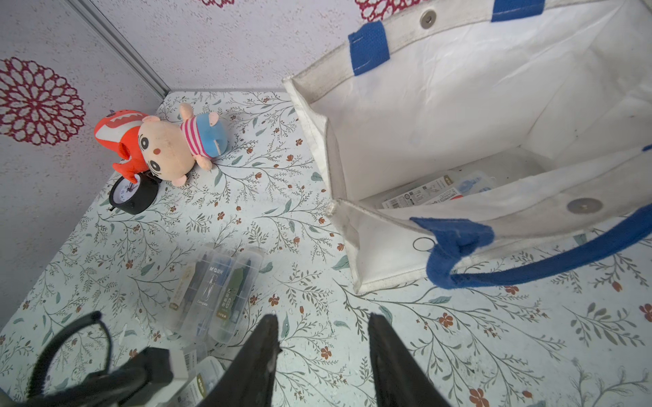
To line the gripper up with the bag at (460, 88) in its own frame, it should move 164 mm right and 77 mm up.
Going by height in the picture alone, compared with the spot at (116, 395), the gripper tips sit higher.
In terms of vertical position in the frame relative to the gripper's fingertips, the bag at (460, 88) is further up.
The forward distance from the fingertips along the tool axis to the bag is 241 mm.
